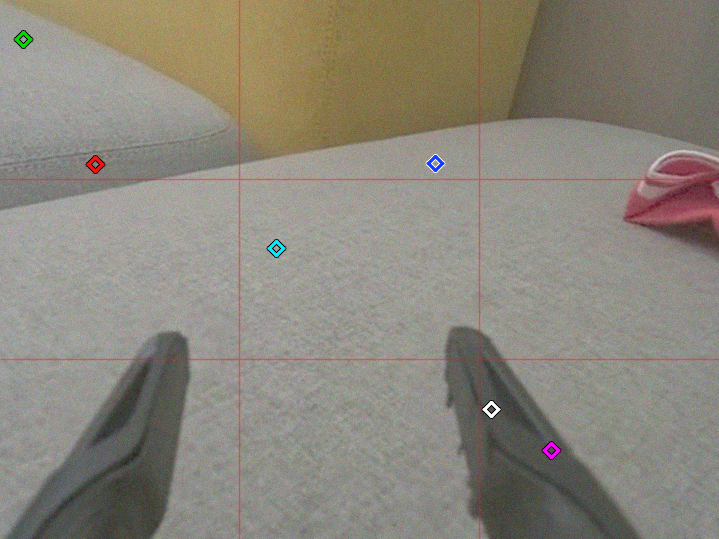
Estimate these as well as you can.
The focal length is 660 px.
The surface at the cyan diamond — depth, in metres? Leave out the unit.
0.268
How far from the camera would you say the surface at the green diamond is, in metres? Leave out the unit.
0.636
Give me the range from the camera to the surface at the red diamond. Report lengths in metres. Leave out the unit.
0.461
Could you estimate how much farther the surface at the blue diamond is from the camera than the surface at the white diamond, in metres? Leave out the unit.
0.315
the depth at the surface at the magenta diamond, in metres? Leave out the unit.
0.080
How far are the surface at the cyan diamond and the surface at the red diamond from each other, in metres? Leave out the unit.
0.258
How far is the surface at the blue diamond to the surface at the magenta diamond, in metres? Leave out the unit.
0.334
